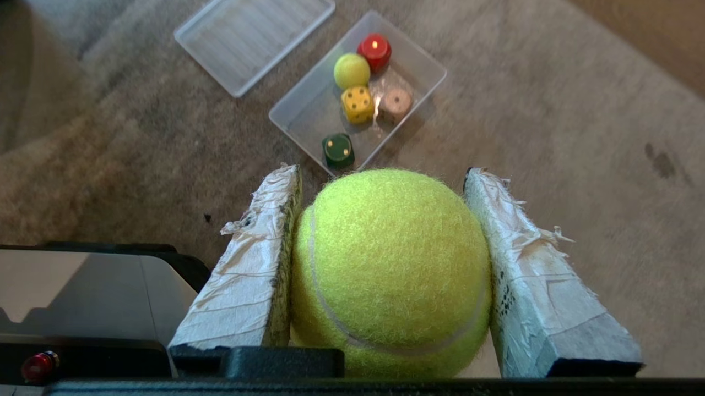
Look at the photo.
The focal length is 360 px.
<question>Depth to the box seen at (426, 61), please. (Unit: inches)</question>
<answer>25.0 in from the camera.</answer>
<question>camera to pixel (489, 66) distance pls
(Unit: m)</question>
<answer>Pixel (489, 66) sits about 0.687 m away.</answer>
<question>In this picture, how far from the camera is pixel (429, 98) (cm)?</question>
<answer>Its depth is about 67.8 cm.</answer>
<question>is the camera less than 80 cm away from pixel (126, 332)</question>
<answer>yes</answer>
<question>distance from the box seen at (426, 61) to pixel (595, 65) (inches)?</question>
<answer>Estimated: 13.8 in.</answer>
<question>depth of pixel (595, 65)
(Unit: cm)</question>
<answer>It's 69.2 cm away.</answer>
